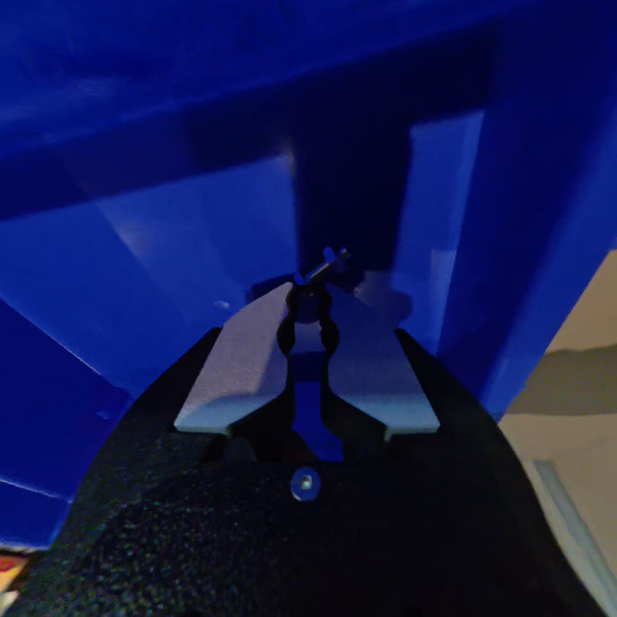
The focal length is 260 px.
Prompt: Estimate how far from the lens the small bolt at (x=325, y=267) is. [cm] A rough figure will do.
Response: ~12 cm.

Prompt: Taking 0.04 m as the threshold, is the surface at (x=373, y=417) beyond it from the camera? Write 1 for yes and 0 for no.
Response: 1

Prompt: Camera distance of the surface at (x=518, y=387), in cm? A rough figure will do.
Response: ~12 cm.

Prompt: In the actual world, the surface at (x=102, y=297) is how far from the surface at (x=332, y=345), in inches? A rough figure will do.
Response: ~6 in.

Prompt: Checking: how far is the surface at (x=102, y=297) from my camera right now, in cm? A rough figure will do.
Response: ~16 cm.

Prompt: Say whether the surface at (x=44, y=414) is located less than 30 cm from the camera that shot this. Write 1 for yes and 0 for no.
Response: 1

